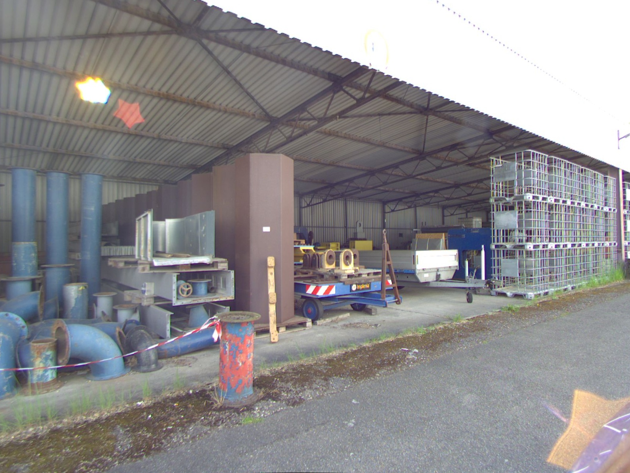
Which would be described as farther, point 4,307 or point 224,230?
point 224,230

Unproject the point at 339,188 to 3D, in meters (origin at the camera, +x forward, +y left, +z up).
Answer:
(23.13, -1.43, 2.73)

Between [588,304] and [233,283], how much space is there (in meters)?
7.96

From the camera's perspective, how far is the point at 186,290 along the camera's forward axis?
17.5 feet

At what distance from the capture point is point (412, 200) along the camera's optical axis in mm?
29159

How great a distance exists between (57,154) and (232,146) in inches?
242

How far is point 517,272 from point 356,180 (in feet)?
41.9

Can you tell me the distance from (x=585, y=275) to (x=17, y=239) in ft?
50.8

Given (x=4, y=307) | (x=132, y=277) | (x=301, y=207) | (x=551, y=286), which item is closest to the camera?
(x=4, y=307)

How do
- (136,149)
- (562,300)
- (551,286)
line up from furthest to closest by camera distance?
(136,149), (551,286), (562,300)

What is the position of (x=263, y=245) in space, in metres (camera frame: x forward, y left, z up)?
(5.91, 0.78, -0.14)

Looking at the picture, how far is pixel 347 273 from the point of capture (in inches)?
271

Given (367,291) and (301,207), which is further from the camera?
(301,207)

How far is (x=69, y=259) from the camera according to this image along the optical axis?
6386mm

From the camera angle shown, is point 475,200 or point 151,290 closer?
point 151,290

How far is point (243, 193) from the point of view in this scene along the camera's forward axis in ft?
19.8

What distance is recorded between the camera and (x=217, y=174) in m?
6.78

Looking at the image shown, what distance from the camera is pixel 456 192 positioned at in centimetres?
2771

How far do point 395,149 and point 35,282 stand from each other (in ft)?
44.5

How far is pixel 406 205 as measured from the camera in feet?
97.3

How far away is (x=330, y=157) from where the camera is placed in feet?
54.7

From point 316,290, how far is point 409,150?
11873 millimetres

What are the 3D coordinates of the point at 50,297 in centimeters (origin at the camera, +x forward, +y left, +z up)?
(573, 396, -88)
